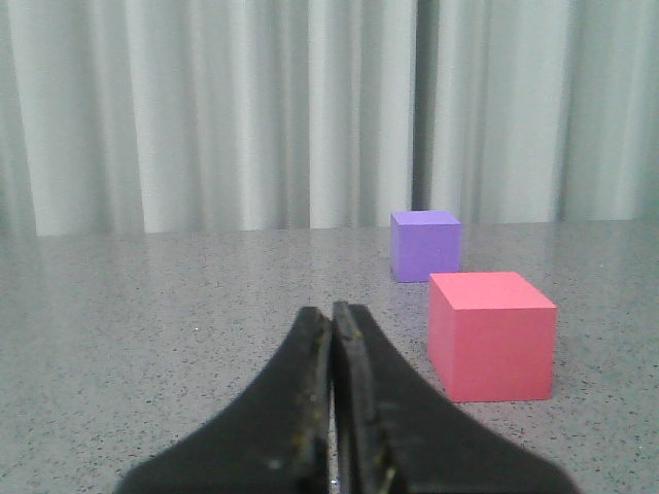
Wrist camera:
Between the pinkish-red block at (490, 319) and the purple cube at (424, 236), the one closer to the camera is the pinkish-red block.
